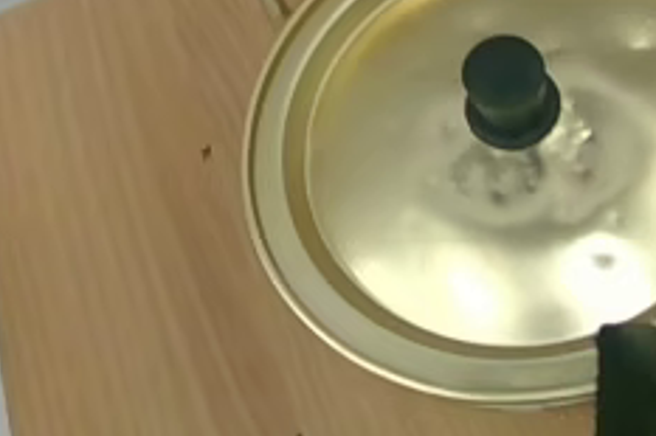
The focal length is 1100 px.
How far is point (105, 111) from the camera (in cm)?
45.3
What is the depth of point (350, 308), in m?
0.306
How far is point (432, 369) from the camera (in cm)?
29.0
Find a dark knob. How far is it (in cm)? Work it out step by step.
Location: (513, 102)
Opposite edges: (511, 37), (511, 147)
Size in the image = 147 − 37 = 110 px
True size ≈ 3.2 cm
Distance from the camera = focal length × true size ÷ size in the image = 1100 × 3.2 ÷ 110 = 32.0 cm
